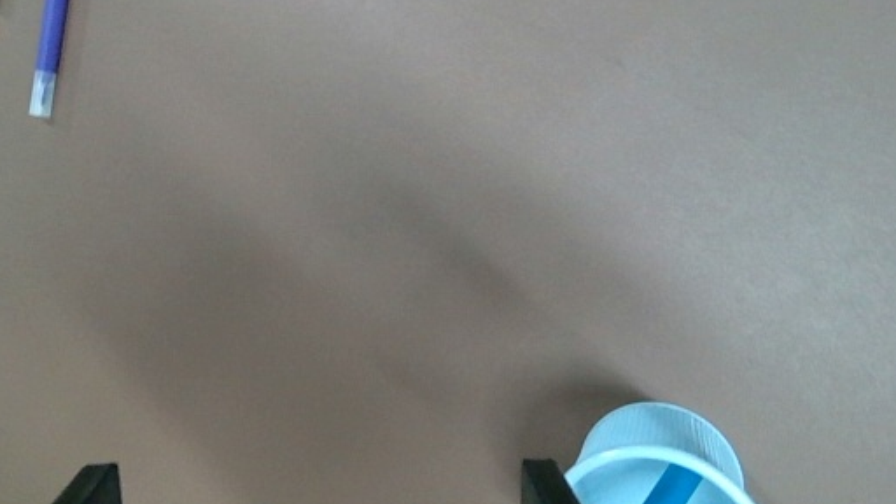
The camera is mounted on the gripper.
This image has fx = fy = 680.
For a straight-on approach to the light blue cup, shift the end effector 6.3 inches to the right and 3.6 inches down.
Looking down the gripper's axis, the fingertips are behind the light blue cup by 6.7 inches.
